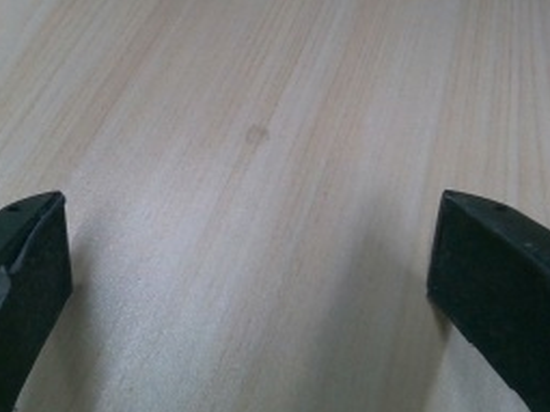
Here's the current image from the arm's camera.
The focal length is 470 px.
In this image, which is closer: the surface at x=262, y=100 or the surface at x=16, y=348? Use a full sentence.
Of the surface at x=262, y=100 and the surface at x=16, y=348, the shallower in depth is the surface at x=16, y=348.

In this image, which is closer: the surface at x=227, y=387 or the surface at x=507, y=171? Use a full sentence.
Of the surface at x=227, y=387 and the surface at x=507, y=171, the shallower in depth is the surface at x=227, y=387.

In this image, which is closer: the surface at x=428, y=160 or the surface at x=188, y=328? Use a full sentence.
Of the surface at x=428, y=160 and the surface at x=188, y=328, the shallower in depth is the surface at x=188, y=328.

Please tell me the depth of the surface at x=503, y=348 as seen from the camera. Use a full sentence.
The surface at x=503, y=348 sits 8.0 centimeters from the camera.

